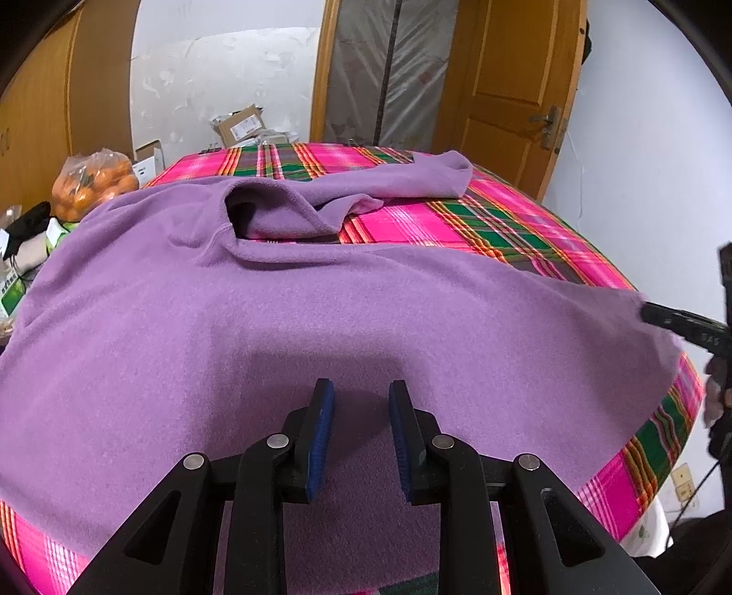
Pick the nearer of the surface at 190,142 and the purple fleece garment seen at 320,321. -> the purple fleece garment seen at 320,321
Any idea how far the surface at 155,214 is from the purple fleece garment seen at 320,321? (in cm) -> 24.3 cm
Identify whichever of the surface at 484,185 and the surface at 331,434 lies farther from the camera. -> the surface at 484,185
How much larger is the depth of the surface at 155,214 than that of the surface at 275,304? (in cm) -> 6.8 cm
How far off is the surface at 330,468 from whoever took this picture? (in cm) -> 10.4 cm
